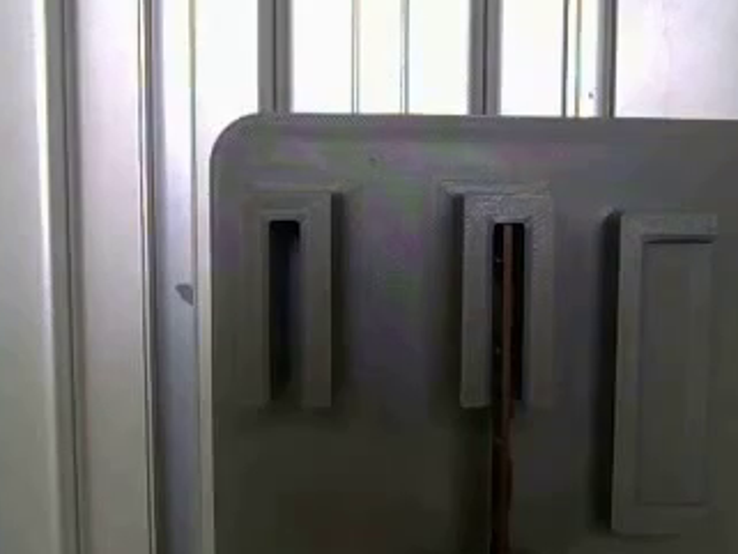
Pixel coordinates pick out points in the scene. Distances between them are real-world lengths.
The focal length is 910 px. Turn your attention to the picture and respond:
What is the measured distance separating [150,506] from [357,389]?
4.8 centimetres

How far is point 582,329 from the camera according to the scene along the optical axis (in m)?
0.16

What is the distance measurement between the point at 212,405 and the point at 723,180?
10.2 cm

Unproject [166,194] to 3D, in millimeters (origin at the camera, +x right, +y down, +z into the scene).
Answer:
(-38, -15, 174)

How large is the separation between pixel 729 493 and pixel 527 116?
8.0 cm

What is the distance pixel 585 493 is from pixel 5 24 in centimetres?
13.8

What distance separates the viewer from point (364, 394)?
0.544 ft

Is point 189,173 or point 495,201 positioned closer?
point 495,201

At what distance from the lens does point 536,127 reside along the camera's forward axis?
0.534 ft

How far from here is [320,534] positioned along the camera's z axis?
0.17 m

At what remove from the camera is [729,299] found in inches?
6.42

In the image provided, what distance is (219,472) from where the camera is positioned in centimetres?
16.8

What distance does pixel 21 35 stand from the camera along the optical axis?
0.17 metres

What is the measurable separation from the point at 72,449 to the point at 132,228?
4.4 cm

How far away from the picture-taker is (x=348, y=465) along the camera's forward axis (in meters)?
0.17

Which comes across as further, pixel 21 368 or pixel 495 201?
pixel 21 368

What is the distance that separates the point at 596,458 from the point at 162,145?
100 mm

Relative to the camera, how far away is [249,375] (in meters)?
0.16

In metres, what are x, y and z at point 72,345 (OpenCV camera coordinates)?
(-0.056, 0.013, 0.176)

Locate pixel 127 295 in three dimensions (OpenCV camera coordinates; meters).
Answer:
(-0.046, 0.004, 0.175)
